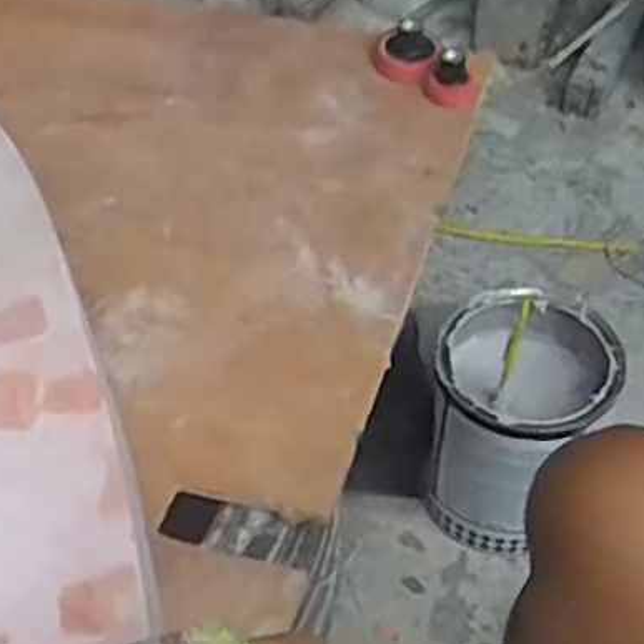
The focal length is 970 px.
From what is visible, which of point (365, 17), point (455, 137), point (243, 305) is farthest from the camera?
point (365, 17)

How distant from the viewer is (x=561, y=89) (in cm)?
131.3

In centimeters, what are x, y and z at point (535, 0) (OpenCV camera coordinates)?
(28.1, -41.6, 131.2)

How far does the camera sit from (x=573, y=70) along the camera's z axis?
1324 millimetres

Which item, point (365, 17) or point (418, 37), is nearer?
point (418, 37)

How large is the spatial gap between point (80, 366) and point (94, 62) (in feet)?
1.510

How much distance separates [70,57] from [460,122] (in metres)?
0.358

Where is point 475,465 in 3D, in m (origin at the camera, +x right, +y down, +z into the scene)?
(0.133, 0.124, 0.826)

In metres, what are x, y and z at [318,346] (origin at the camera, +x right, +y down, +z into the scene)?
(-0.002, 0.019, 0.726)

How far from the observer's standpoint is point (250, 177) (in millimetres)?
857

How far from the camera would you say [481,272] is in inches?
45.61

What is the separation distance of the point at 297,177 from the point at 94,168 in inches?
6.88

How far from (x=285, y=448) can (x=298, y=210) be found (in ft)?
0.776

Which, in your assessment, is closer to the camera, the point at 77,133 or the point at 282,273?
the point at 282,273

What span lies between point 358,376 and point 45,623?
31.3cm

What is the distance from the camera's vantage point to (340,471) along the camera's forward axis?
2.164ft

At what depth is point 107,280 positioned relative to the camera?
2.641 ft

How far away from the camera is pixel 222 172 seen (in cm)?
86.6

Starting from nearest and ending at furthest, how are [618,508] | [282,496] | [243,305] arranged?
[618,508] < [282,496] < [243,305]

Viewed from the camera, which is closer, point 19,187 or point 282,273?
point 19,187

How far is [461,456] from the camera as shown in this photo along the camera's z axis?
828mm

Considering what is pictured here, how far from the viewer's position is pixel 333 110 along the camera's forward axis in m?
0.928

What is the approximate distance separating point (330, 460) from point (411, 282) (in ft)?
0.607
